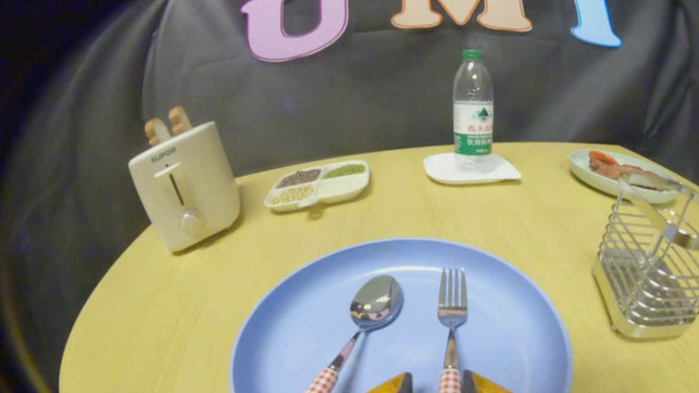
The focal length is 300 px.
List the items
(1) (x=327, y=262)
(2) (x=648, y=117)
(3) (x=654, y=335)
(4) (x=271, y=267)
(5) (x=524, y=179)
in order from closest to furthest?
(3) (x=654, y=335) < (1) (x=327, y=262) < (4) (x=271, y=267) < (5) (x=524, y=179) < (2) (x=648, y=117)

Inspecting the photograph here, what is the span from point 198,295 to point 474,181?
15.29 inches

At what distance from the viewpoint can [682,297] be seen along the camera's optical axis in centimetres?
8.8

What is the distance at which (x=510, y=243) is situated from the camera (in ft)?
0.824

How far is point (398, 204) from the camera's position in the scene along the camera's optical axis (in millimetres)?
381

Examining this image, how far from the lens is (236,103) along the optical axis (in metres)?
0.746

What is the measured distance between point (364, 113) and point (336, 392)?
684 millimetres

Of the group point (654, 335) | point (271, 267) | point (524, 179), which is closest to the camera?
point (654, 335)

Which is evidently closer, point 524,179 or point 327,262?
point 327,262

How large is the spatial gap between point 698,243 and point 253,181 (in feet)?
2.277

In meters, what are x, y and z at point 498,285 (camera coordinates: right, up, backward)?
(0.103, -0.070, -0.180)

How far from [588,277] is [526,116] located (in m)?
0.611

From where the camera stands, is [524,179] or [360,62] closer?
[524,179]

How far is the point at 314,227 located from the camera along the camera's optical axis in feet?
1.194

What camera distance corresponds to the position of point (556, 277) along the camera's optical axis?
0.626ft

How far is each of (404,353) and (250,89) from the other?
79.0cm

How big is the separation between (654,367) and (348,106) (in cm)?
76.6

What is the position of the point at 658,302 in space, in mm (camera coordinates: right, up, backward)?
(198, -69, -102)

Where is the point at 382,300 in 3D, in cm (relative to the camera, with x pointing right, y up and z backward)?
(2.1, -8.3, -19.7)

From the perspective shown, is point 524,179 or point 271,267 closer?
point 271,267

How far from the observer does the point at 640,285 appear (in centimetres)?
10.6

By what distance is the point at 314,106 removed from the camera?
0.728 m

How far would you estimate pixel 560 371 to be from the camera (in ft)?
0.315
